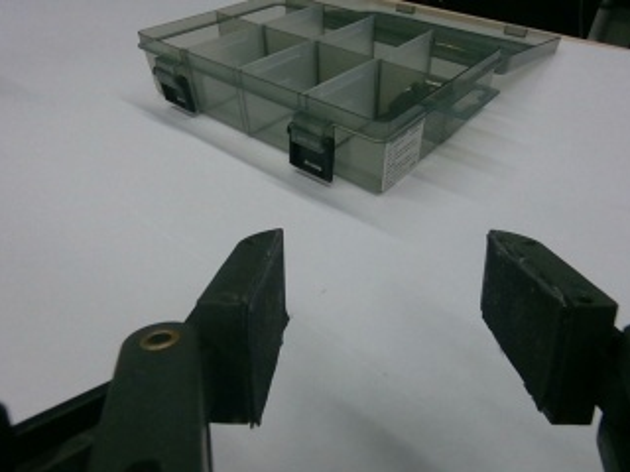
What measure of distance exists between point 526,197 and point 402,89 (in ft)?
0.30

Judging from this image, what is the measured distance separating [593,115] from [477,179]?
120 millimetres

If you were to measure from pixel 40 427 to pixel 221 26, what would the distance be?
31.4 centimetres

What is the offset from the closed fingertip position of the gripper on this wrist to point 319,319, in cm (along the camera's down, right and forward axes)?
(2.5, -1.6, 5.1)

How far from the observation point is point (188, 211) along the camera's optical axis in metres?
0.21

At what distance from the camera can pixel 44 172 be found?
24.2 centimetres

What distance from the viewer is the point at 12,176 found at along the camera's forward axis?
240 mm

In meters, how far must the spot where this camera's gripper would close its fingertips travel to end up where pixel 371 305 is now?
0.06

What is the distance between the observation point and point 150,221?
0.684 feet

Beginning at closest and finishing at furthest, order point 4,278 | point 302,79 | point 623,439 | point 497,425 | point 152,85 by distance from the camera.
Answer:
point 623,439 → point 497,425 → point 4,278 → point 302,79 → point 152,85

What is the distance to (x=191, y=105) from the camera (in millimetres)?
277

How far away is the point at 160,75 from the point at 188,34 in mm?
54

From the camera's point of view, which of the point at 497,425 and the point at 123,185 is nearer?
the point at 497,425

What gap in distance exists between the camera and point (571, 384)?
6.3 centimetres

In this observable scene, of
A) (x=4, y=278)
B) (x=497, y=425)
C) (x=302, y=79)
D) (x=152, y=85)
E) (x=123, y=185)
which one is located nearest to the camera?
(x=497, y=425)

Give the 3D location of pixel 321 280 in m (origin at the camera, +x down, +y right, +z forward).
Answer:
(0.018, 0.003, 0.176)

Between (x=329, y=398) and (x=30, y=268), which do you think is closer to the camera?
(x=329, y=398)

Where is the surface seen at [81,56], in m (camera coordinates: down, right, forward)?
(-0.149, -0.192, 0.368)

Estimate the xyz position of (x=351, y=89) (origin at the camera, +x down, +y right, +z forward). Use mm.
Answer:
(-81, 21, 235)

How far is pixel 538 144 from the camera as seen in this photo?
0.806 feet

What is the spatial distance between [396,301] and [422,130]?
95 millimetres

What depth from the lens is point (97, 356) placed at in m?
0.16

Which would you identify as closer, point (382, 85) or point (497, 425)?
point (497, 425)

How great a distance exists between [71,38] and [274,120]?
281mm

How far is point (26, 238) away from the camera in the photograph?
0.20 meters

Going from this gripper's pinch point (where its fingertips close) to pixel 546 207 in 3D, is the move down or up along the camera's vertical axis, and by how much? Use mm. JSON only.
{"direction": "up", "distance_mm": 21}

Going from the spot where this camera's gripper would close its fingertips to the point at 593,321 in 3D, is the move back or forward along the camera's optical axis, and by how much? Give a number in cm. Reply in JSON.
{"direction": "back", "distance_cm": 5.2}
